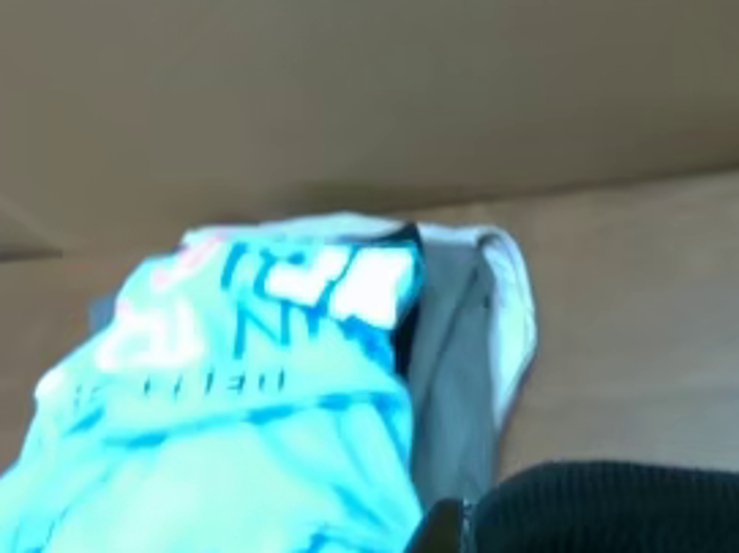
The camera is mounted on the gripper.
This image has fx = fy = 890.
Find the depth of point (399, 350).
0.499 m, roughly.
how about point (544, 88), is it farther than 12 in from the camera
yes
